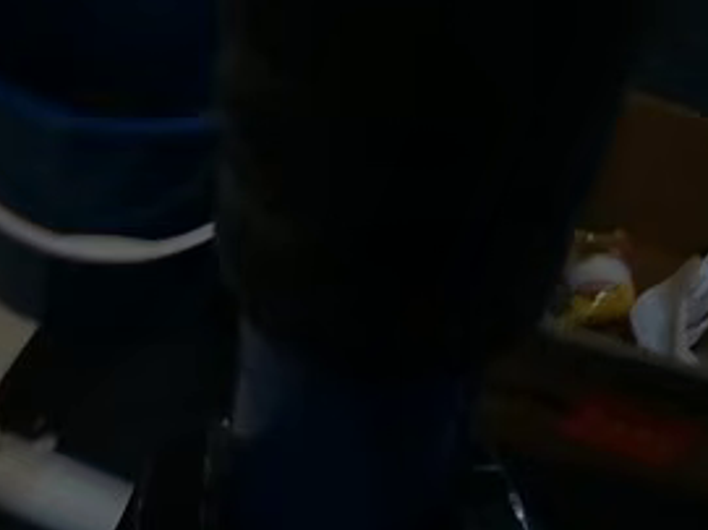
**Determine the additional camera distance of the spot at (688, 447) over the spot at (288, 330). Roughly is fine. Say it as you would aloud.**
eighty-two centimetres

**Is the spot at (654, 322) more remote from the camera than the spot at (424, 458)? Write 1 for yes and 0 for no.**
1

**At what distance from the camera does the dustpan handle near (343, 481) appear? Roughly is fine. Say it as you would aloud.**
seven centimetres

